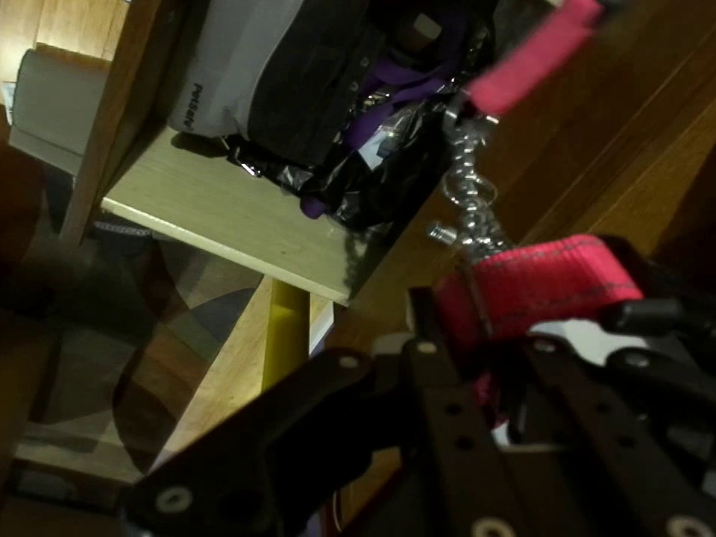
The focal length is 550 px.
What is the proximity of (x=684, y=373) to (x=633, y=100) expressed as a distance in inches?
7.00

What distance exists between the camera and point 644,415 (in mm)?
116

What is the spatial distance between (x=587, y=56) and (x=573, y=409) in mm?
255

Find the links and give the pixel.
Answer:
(469,187)

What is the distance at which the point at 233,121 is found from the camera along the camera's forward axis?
1.497ft

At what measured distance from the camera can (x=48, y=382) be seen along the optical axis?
73.17 inches

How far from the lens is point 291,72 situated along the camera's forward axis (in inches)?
17.29

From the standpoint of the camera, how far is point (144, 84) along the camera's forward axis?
394 mm

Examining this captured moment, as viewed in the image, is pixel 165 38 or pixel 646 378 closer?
pixel 646 378

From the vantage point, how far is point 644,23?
0.264 m

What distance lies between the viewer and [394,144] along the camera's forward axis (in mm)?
529

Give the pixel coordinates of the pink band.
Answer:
(542, 288)

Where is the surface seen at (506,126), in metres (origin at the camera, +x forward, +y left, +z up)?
(0.341, -0.092, 0.088)

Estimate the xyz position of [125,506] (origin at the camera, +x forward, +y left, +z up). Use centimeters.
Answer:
(7.9, 3.4, -3.5)

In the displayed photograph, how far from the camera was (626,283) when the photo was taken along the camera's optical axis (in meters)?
0.137

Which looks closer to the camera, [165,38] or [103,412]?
[165,38]

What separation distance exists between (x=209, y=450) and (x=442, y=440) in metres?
0.040

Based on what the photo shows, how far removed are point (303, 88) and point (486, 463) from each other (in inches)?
16.56

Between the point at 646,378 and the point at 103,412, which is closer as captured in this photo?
the point at 646,378
